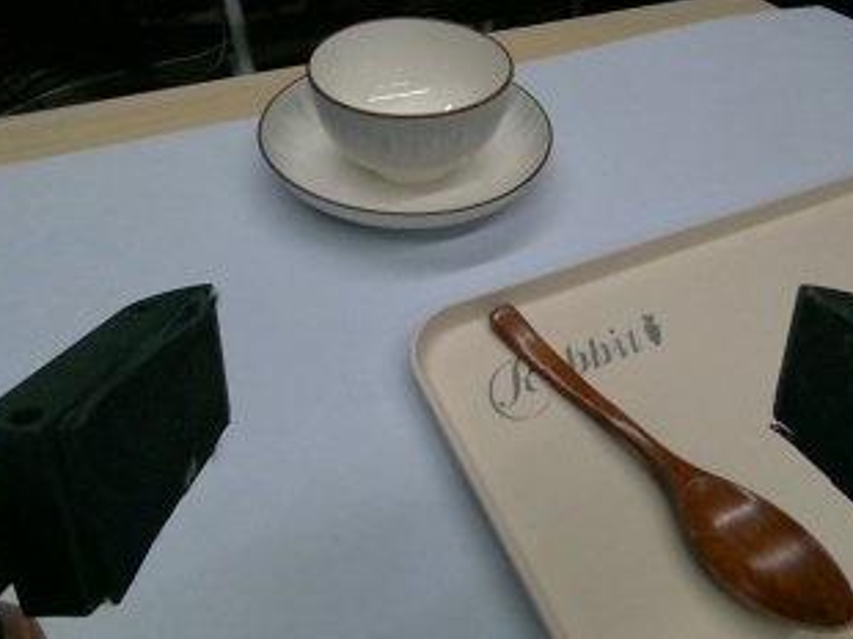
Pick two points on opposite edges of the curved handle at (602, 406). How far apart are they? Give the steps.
True span ~ 11.7 cm
Edge pixels: (494, 309), (686, 482)
Apparent span = sqrt((686 - 494)**2 + (482 - 309)**2) = 258 px
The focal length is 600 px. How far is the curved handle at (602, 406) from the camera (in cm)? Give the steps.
Depth = focal length * true span / apparent span = 600 * 11.7 / 258 = 27.2 cm
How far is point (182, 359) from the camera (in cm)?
7.9
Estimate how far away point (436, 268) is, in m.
0.330
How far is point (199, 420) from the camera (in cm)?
8.3
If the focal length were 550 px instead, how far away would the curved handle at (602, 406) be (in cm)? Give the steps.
Depth = focal length * true span / apparent span = 550 * 11.7 / 258 = 24.9 cm
